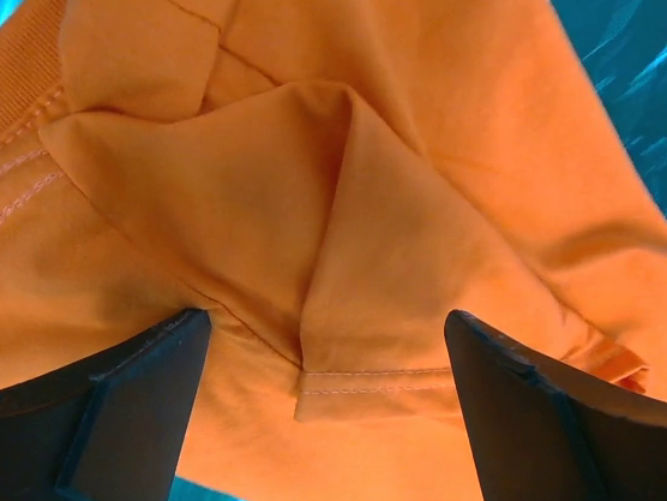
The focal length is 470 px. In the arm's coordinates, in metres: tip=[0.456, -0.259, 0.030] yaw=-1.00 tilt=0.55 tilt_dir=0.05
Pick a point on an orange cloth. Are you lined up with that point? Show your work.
Orange cloth: at (330, 160)
Spot straight below the gripper: (324, 324)
Offset right in the picture ≈ 0.004 m
Offset up in the picture ≈ 0.050 m
Picture right, in the arm's axes = (cos(yaw), sin(yaw)) = (cos(-1.00), sin(-1.00)) = (0.540, -0.841)
Picture up, in the arm's axes = (-sin(yaw), cos(yaw)) = (0.841, 0.540)
Move = offset right × picture right + offset up × picture up = 0.004 × (0.540, -0.841) + 0.050 × (0.841, 0.540) = (0.044, 0.024) m
Target = tip + move = (0.456, -0.259) + (0.044, 0.024) = (0.500, -0.235) m
Length of the move = √(0.044² + 0.024²) = 0.050 m
Lined up (within 0.02 m)? 0.050 ≥ 0.02, so no
